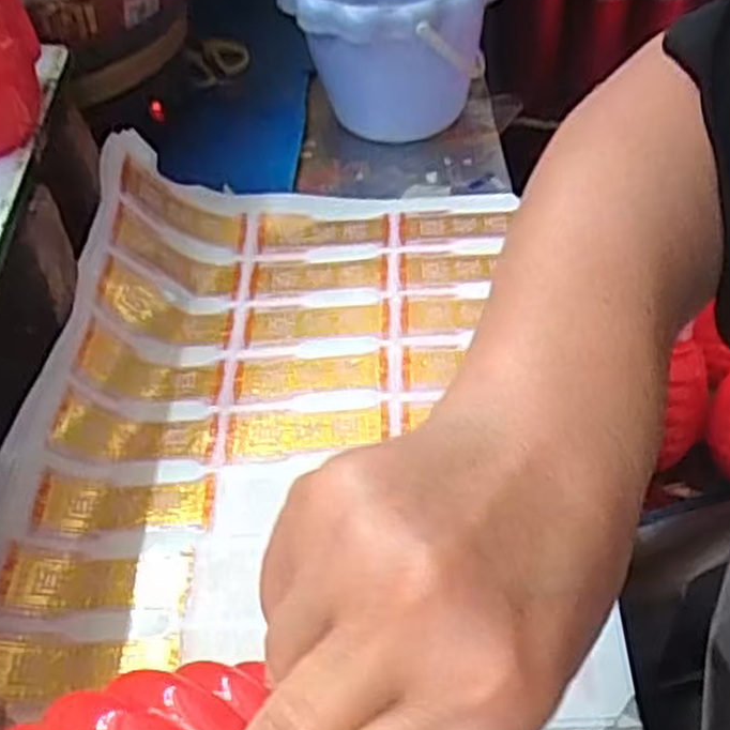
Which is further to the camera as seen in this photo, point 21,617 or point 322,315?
point 322,315

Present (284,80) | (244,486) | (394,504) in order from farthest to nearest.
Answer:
(284,80) → (244,486) → (394,504)

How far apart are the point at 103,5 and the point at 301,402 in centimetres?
26.7

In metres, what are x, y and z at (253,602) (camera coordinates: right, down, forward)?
(-0.055, 0.118, 0.413)

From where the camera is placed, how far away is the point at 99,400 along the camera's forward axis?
1.638ft

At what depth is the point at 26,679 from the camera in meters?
0.39

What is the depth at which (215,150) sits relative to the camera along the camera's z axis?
75.1cm

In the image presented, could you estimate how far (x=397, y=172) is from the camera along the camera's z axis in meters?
0.69

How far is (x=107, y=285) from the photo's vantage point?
0.53m

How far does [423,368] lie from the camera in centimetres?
51.9

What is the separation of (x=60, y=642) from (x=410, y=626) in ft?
0.99

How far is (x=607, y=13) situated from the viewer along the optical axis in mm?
1306

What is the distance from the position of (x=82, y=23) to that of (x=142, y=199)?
0.339ft

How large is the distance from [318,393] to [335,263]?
12.7 cm

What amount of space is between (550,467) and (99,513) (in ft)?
1.05

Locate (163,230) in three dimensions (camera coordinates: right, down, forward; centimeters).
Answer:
(-13.1, -8.3, 59.1)

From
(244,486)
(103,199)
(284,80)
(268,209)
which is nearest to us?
(244,486)

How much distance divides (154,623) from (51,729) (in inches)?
7.12

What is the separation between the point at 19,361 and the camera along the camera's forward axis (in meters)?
0.48

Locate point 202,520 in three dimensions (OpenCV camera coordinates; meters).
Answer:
(-0.085, 0.085, 0.451)

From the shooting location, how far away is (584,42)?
4.301 feet

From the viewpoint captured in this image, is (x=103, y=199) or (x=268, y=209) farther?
(x=268, y=209)

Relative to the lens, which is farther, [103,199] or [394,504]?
[103,199]
